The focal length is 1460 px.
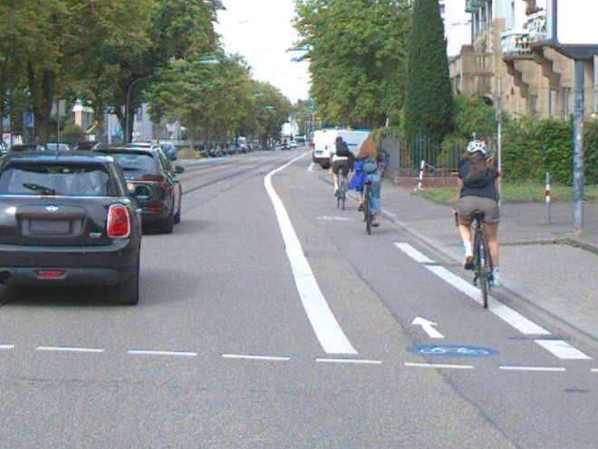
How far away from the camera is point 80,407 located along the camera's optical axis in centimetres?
869

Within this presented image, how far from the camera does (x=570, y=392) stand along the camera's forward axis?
9.78m

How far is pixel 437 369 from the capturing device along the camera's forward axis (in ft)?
35.4

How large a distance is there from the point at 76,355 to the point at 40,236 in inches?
116

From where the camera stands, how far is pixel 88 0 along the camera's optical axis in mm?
66957

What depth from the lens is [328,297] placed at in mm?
15465

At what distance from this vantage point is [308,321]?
13321mm

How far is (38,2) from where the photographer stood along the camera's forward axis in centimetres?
6074

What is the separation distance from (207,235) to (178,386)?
51.1 feet

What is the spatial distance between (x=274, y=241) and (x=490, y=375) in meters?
13.6

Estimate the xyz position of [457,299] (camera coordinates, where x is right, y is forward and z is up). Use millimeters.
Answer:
(1679, 15698, -757)

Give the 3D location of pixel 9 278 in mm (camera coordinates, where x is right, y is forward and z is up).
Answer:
(-2668, 13429, -469)

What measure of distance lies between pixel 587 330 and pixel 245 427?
5.89 m

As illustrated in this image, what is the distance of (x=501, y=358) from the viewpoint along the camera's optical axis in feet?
36.9

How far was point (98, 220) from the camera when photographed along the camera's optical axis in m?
13.5

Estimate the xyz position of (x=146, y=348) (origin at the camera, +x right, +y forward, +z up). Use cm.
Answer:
(-117, 1124, -90)
